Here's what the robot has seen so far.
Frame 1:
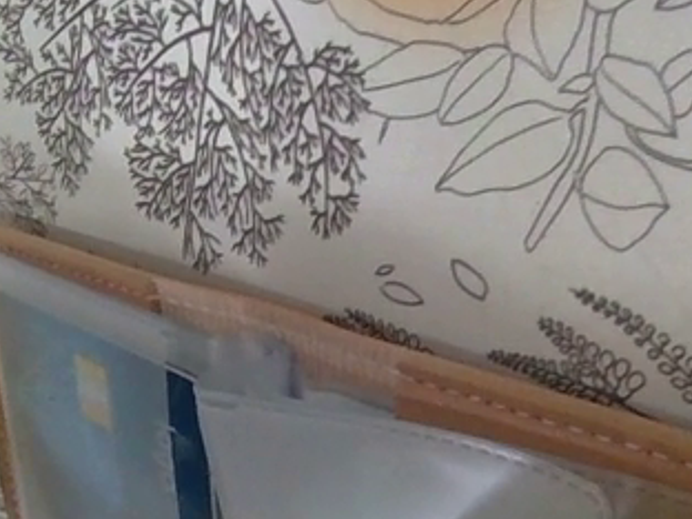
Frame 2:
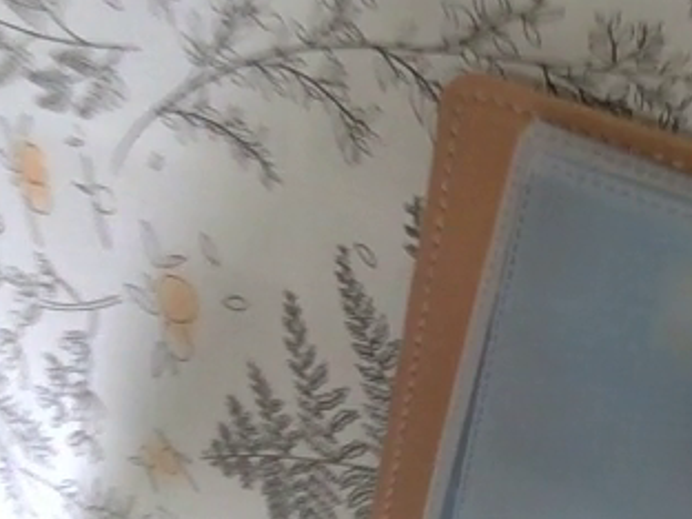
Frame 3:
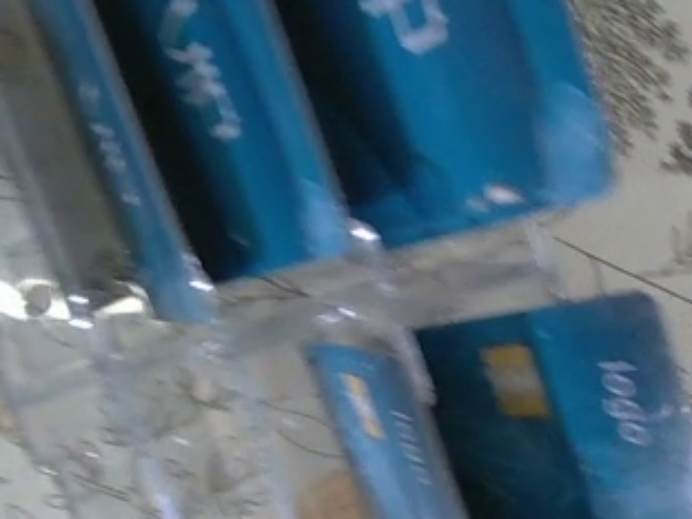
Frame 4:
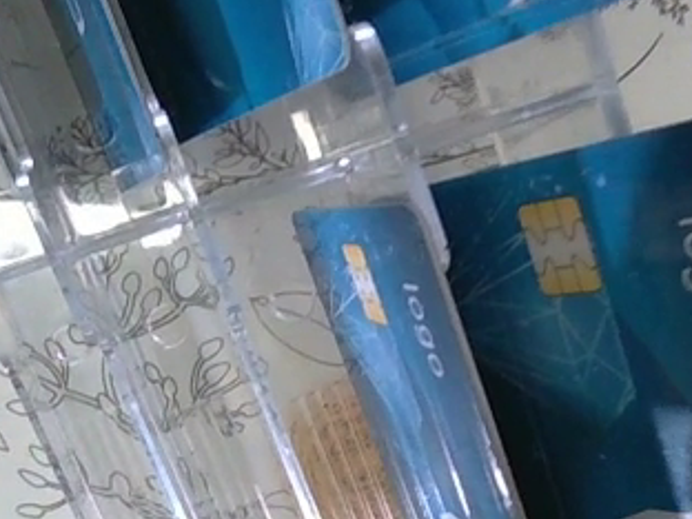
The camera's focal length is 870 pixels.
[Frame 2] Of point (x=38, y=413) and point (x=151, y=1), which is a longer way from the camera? When point (x=38, y=413) and point (x=151, y=1) are compared by camera distance, the farther is point (x=38, y=413).
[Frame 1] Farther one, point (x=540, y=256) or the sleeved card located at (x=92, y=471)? Comparing point (x=540, y=256) with the sleeved card located at (x=92, y=471), the object at greater depth is the sleeved card located at (x=92, y=471).
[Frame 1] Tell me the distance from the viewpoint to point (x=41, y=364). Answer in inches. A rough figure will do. The estimated depth of point (x=41, y=364) from the camera is 6 in.
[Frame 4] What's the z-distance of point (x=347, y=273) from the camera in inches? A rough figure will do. Looking through the camera, point (x=347, y=273) is about 5 in away.
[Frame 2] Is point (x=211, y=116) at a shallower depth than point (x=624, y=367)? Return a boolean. false
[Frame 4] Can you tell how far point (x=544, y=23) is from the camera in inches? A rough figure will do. From the lens, point (x=544, y=23) is about 3 in away.
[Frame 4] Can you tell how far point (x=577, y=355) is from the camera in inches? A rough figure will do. The depth of point (x=577, y=355) is 4 in.
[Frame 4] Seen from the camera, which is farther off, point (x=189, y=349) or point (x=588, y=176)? Ranking point (x=189, y=349) and point (x=588, y=176) by depth, the farther comes out as point (x=189, y=349).
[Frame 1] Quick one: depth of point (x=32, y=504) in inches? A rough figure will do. Relative to the camera, point (x=32, y=504) sits at a depth of 7 in.
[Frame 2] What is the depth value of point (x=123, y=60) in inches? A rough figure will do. Point (x=123, y=60) has a depth from the camera of 7 in.
